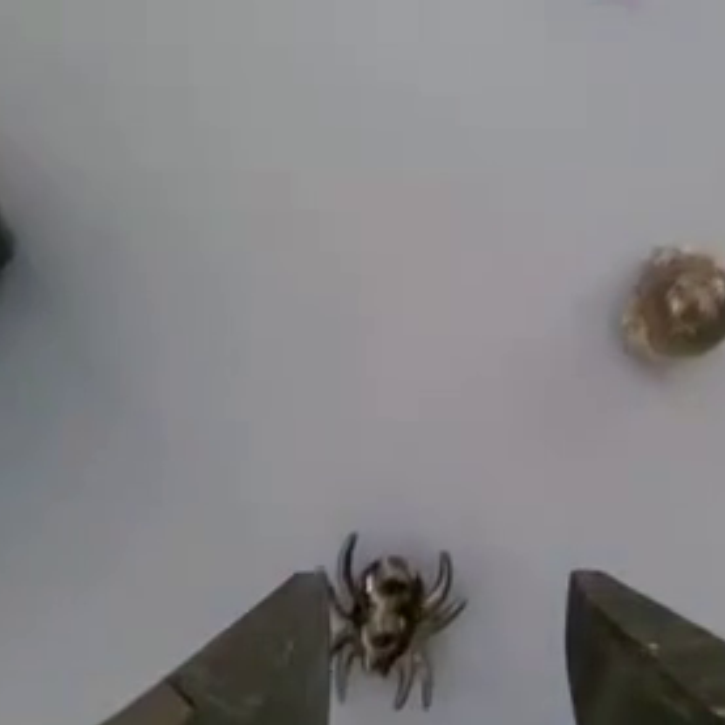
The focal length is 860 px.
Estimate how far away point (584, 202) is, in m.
0.169
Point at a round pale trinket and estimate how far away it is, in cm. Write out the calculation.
Position in the image: (681, 304)
Opposite edges: (669, 357), (695, 253)
Apparent size = √((695 - 669)² + (357 - 253)²) = 107 px
Real size ≈ 1.9 cm
Depth = focal length × real size / apparent size = 860 × 1.9 / 107 = 15.3 cm
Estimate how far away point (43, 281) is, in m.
0.172
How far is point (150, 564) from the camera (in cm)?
16.6
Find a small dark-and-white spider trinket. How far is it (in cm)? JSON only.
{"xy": [388, 616], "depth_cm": 16.2}
